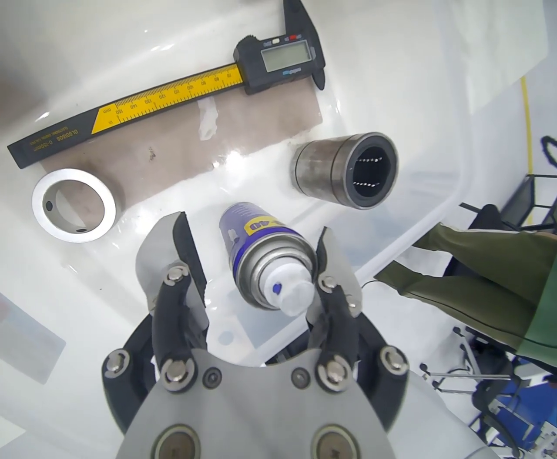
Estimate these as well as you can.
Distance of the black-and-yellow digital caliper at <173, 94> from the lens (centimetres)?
14.0 centimetres

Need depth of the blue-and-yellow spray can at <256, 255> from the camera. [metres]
0.101 metres

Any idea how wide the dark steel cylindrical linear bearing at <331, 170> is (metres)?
0.049 metres

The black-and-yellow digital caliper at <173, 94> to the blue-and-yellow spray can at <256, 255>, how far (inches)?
5.1 inches

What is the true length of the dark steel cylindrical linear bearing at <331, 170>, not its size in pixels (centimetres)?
8.4 centimetres

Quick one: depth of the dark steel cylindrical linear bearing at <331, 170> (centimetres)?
14.0 centimetres

